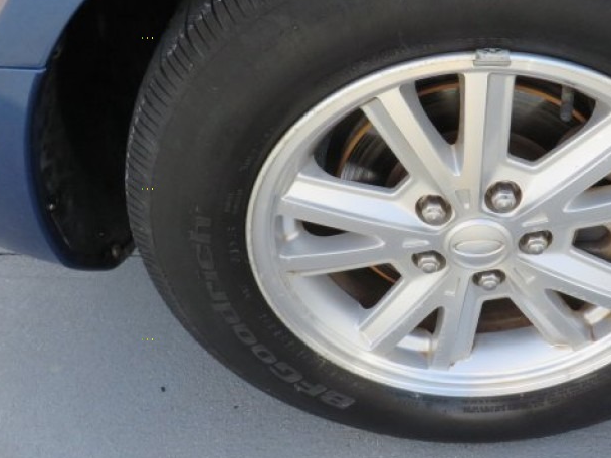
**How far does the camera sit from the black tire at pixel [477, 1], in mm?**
The depth is 1220 mm.

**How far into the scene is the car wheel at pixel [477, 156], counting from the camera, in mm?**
About 1319 mm.

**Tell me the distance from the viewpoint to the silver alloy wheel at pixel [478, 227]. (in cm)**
Maybe 137.7 cm.

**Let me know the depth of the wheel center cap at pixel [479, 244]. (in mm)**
Looks like 1391 mm.

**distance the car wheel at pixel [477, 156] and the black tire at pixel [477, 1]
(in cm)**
Looks like 16.4 cm.

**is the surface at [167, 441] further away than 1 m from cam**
Yes.

